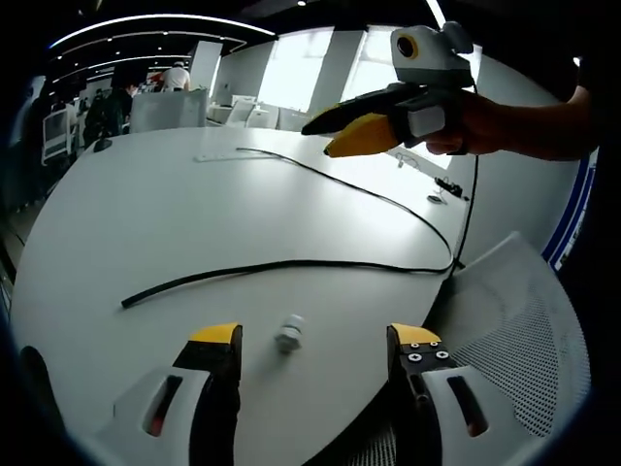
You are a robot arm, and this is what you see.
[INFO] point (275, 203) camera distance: 37.4 cm.
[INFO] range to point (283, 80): 337.2 cm.
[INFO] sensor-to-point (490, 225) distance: 162.0 cm.
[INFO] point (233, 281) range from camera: 20.7 cm.
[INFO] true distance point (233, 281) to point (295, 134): 124.5 cm.
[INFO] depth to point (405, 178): 106.2 cm.
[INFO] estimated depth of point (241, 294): 19.6 cm.
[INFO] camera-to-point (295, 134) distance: 122.8 cm.
